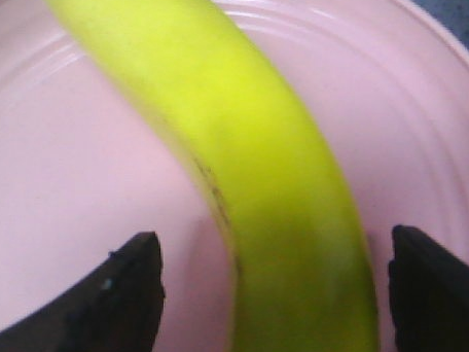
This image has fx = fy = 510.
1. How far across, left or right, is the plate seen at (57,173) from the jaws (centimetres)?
left 6.8 centimetres
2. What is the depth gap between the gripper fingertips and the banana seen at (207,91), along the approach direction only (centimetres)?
roughly 2.4 centimetres
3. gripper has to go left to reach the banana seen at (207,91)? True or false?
true
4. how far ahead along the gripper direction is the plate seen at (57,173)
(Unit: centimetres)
roughly 5.4 centimetres
